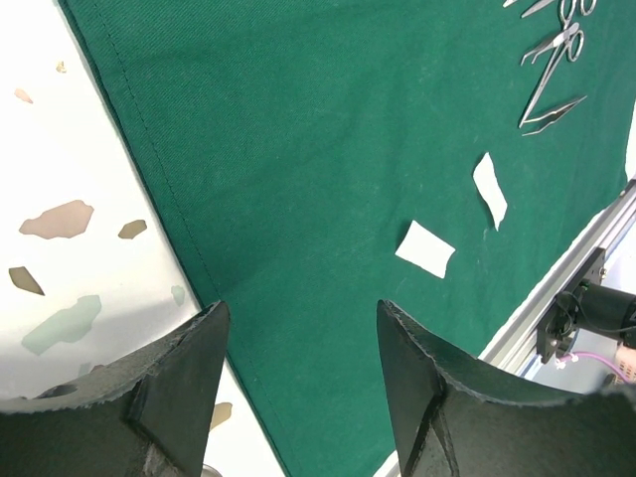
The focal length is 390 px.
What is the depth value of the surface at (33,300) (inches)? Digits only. 5.0
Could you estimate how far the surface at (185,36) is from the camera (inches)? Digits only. 5.3
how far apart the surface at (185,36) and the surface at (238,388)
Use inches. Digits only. 6.1
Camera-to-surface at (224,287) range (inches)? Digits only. 6.7
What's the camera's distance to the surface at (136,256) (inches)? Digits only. 5.7
